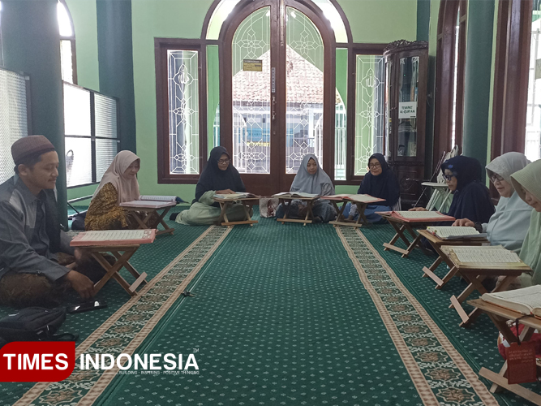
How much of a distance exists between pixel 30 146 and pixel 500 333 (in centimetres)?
239

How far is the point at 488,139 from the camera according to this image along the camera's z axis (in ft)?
16.3

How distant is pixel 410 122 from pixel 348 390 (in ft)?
16.5

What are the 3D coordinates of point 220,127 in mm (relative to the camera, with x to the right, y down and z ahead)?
(-766, -1142, 7322)

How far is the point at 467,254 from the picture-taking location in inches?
86.4

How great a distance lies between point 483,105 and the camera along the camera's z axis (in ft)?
15.3

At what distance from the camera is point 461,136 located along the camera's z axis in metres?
5.82

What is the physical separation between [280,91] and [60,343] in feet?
18.6

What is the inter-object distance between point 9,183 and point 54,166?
25 cm

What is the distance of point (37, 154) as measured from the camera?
2.58 metres

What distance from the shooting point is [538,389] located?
1709 mm

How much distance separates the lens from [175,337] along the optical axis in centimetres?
222

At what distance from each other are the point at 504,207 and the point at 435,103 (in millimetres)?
3902

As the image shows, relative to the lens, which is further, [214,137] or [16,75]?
[214,137]

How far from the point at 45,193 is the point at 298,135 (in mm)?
4990

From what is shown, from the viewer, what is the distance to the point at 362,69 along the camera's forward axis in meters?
7.22

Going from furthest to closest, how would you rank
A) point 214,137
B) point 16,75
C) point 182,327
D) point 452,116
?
point 214,137 > point 452,116 > point 16,75 > point 182,327

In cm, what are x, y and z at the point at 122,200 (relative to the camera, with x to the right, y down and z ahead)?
(-142, -2, 463)

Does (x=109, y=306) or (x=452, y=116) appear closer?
(x=109, y=306)

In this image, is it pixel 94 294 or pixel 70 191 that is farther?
pixel 70 191

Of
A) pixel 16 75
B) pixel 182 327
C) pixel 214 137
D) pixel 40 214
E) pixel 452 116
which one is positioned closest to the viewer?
pixel 182 327

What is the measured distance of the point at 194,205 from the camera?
5.63 metres

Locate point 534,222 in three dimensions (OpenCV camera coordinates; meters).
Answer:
(1.25, 0.09, 2.29)
